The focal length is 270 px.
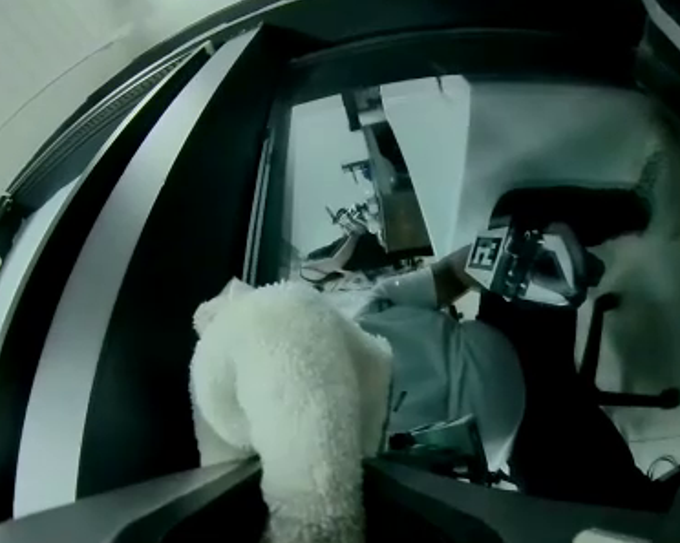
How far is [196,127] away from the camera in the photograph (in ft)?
0.556

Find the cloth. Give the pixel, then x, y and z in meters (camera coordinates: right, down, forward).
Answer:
[293,393], at (-0.013, 0.034, 0.071)

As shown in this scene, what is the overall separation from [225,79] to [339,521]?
0.317m

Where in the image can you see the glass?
(366, 158)

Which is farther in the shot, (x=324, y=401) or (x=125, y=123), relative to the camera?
(x=125, y=123)

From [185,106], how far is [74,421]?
242mm

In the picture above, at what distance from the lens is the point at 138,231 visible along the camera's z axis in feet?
0.363

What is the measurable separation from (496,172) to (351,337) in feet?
2.463

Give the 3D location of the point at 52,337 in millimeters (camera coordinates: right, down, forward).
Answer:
(-139, 25, 90)

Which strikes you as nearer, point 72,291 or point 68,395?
point 68,395

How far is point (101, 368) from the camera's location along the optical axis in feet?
0.248

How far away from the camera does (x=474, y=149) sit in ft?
2.045

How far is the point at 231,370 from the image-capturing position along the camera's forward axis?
8.0 centimetres

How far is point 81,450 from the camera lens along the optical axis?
0.184 ft

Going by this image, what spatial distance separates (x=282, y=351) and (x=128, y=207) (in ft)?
0.415

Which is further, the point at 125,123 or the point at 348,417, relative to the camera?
the point at 125,123

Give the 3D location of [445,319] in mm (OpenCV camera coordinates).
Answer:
(262, 111, 662)

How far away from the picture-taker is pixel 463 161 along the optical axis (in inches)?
26.13

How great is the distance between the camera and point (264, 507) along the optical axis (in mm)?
62
